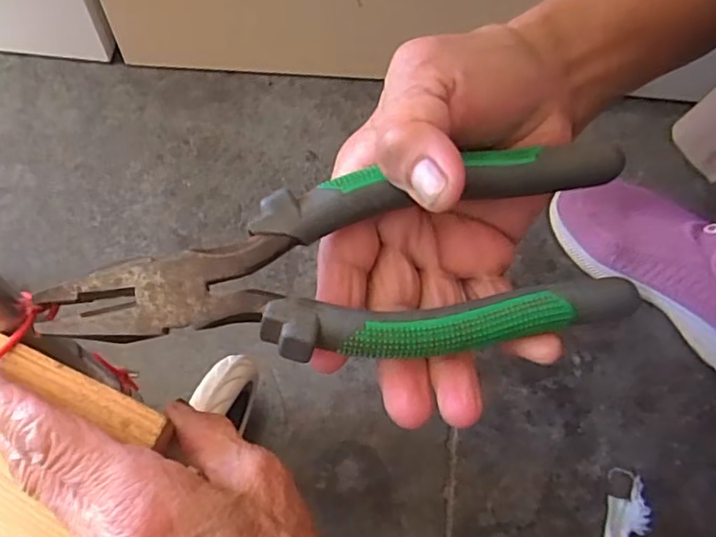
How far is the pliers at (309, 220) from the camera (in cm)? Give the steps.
Edge pixels: (37, 328), (621, 153)
Actual size across the line of sight ≈ 21.2 cm
Size in pixels = √((621 − 37)² + (328 − 153)²) = 610 px
Focal length ≈ 580 px
Depth = focal length × actual size / size in pixels = 580 × 21.2 / 610 = 20.2 cm
